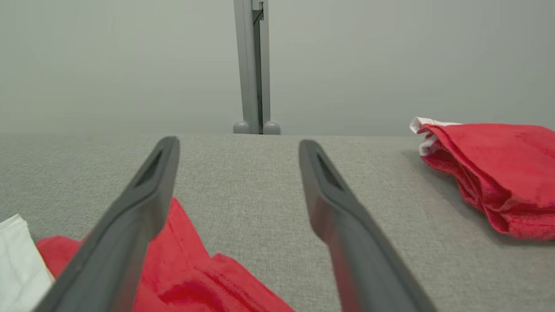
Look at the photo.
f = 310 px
Of the two, the spot at (24,1) and the spot at (181,249), the farther is the spot at (24,1).
The distance of the spot at (461,0) from the spot at (181,249) is about 0.605 m.
From the viewpoint of this photo, the spot at (354,53) is 0.598 m away.
The 3D distance between the spot at (354,53) and the spot at (370,99) comes to 0.103 m.
Comparing how far the spot at (478,258) and the spot at (461,0) are from the camera, the farther is the spot at (461,0).
The distance between the lens and the spot at (370,99) is 0.645 m.
